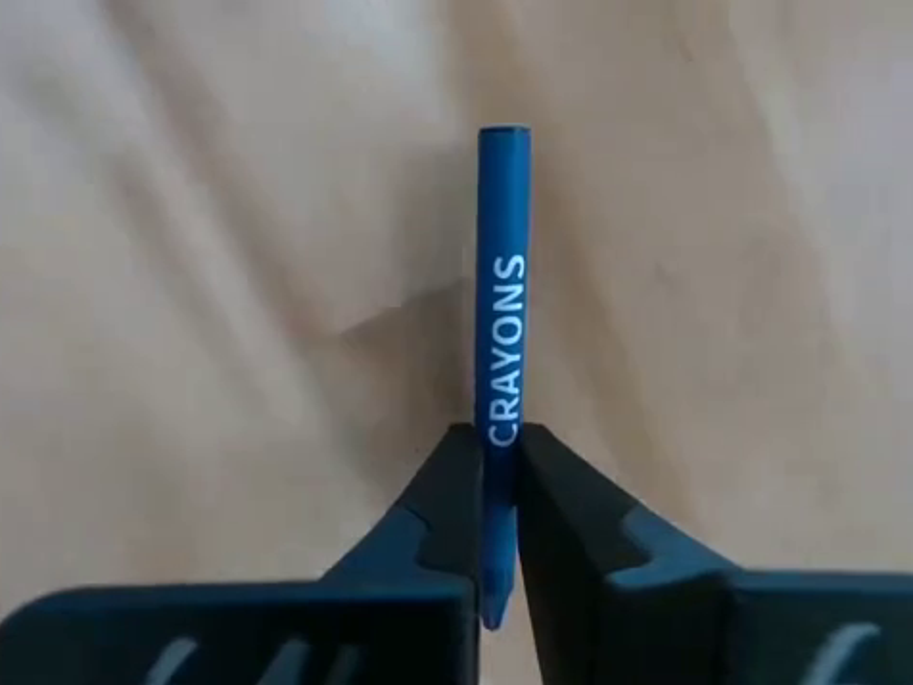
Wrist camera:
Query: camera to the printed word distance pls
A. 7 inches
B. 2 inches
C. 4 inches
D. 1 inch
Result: C. 4 inches
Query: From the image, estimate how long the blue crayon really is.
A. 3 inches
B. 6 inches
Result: A. 3 inches
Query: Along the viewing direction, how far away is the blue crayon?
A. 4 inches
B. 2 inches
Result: A. 4 inches
